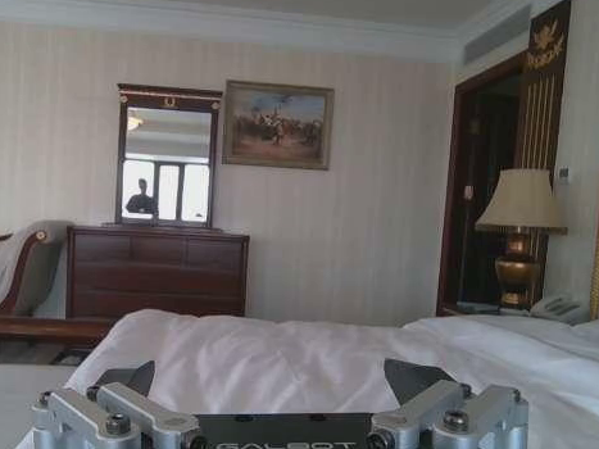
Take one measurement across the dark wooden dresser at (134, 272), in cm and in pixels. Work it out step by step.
Physical size ~ 113.4 cm
Opposite edges: (68, 271), (245, 276)
Size in pixels = sqrt((245 - 68)**2 + (276 - 271)**2) = 177 px
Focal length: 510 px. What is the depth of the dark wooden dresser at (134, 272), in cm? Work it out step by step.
Distance from the camera = focal length * physical size / size in pixels = 510 * 113.4 / 177 = 326.7 cm
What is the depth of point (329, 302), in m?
3.924
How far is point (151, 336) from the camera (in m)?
1.433
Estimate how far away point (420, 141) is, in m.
3.903
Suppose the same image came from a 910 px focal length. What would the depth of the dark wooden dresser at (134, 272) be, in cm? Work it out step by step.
Distance from the camera = focal length * physical size / size in pixels = 910 * 113.4 / 177 = 583.0 cm
